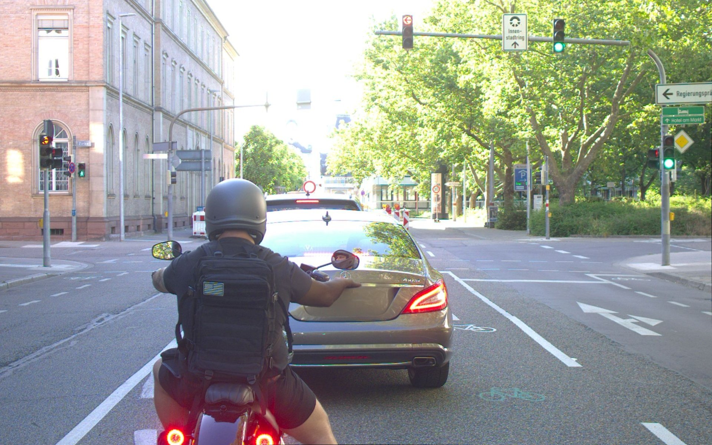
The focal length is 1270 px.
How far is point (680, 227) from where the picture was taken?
165 ft

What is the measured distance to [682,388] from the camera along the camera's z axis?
10.6 meters

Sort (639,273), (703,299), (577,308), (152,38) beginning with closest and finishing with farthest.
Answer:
(577,308) → (703,299) → (639,273) → (152,38)

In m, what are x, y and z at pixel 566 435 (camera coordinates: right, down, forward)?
(1.42, 1.44, 8.45)

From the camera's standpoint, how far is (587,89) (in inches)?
2161

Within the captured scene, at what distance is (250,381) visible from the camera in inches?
193

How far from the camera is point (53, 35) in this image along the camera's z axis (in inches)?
1912

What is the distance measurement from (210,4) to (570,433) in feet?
228

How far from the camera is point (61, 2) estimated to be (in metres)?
48.3

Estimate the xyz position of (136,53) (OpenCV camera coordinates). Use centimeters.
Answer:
(-919, -692, 5381)

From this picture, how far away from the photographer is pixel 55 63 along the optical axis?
4882 centimetres

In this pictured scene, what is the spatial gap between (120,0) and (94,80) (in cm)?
362

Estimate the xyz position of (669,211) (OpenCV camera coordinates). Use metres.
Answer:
(12.97, -0.26, 52.26)

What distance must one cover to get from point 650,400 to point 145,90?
1858 inches

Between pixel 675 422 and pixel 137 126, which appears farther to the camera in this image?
pixel 137 126

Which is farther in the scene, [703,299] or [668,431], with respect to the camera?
[703,299]

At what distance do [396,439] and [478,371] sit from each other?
3093 mm

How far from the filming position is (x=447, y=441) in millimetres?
8093

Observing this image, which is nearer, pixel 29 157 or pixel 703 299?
pixel 703 299

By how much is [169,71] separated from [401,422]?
53298 mm

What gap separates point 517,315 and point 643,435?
8.53 metres

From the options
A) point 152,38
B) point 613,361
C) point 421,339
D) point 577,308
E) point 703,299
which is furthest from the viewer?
point 152,38

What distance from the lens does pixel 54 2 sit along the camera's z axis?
48.3m
